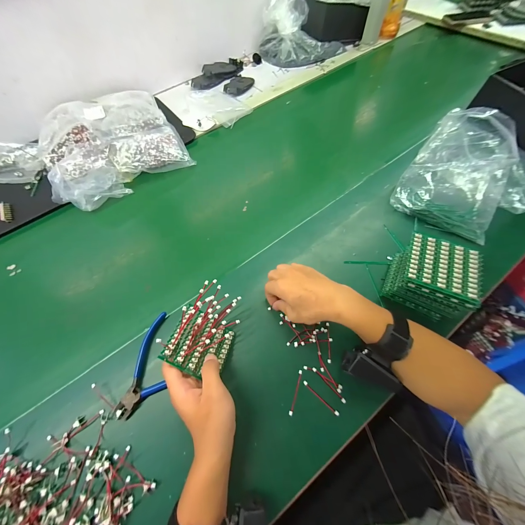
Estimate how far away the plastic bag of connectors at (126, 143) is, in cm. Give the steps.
Endpoints: (52, 200), (183, 142)
Actual span ≈ 34.8 cm
Span in the image = √((183 − 52)² + (200 − 142)²) = 143 px
Focal length ≈ 220 px
Distance = focal length × actual span / span in the image = 220 × 34.8 / 143 = 53.5 cm
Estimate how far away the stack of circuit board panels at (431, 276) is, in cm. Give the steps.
Endpoints: (386, 273), (481, 303)
Actual span ≈ 14.9 cm
Span in the image = √((481 − 386)² + (303 − 273)²) = 100 px
Distance = focal length × actual span / span in the image = 220 × 14.9 / 100 = 32.8 cm
